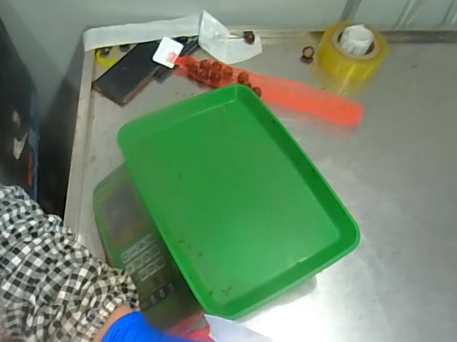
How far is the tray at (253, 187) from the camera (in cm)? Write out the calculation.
Edge pixels: (181, 100), (291, 288)
True size ≈ 29.6 cm
Apparent size = sqrt((291 - 181)^2 + (288 - 100)^2) = 218 px
Focal length ≈ 390 px
Distance from the camera = focal length * true size / apparent size = 390 * 29.6 / 218 = 53.0 cm
